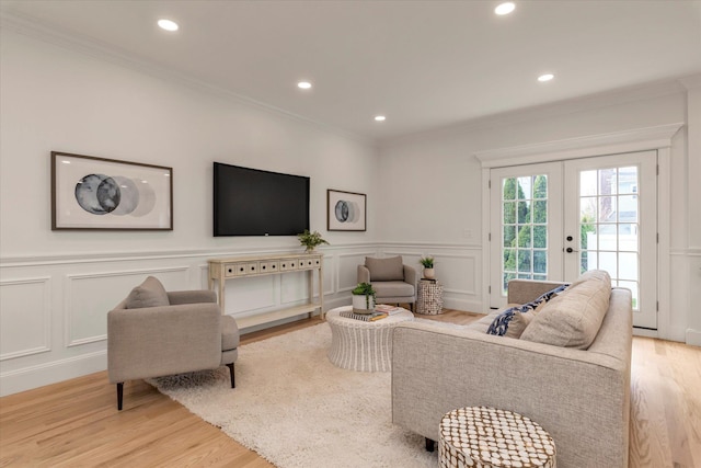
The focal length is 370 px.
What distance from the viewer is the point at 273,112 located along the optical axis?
452 cm

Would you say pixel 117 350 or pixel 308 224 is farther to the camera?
pixel 308 224

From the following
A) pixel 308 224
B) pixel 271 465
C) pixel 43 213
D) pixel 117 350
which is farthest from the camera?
pixel 308 224

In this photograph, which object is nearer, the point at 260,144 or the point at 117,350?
the point at 117,350

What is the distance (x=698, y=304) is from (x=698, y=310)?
7cm

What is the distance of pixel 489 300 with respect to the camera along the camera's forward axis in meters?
5.14

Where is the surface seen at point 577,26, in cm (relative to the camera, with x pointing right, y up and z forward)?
(169, 154, 275)

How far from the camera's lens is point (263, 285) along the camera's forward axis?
4.41m

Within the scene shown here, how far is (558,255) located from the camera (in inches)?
180

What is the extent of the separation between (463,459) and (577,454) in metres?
0.47

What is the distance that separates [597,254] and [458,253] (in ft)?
5.58

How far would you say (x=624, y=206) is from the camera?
4156 millimetres

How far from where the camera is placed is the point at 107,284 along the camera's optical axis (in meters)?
3.14

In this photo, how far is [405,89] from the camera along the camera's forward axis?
13.0ft

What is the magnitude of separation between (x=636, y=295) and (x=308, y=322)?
12.5 feet

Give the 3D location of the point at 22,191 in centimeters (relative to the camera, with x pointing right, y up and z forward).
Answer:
(-241, 31, 271)

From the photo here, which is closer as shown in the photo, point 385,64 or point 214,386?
point 214,386

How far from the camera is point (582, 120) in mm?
4375

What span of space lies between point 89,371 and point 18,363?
1.58ft

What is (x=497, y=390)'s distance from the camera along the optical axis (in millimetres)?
1576

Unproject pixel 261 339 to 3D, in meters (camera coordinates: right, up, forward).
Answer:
(-0.96, -1.14, 3.98)

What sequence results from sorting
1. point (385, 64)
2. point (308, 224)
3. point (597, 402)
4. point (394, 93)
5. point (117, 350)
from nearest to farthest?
1. point (597, 402)
2. point (117, 350)
3. point (385, 64)
4. point (394, 93)
5. point (308, 224)

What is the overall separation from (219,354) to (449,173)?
414cm
